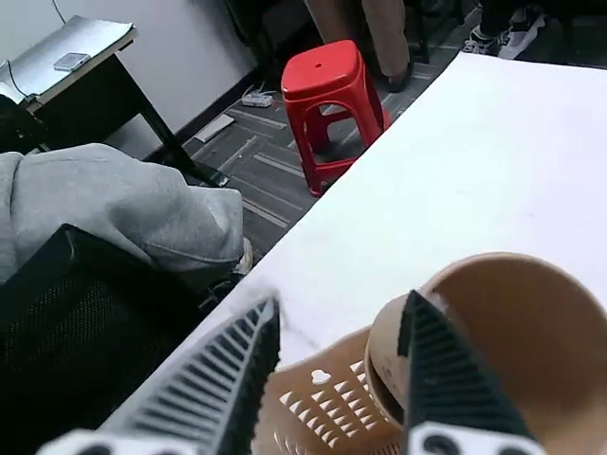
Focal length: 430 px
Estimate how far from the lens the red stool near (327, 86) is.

127.0 centimeters.

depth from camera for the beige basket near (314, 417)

29.0 centimeters.

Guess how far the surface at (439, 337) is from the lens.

10.8 centimeters.

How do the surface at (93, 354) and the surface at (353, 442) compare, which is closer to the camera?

The surface at (353, 442).

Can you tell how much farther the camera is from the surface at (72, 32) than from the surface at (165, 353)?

100.9 centimeters.

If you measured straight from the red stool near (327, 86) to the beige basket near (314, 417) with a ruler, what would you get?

112.4 centimeters.

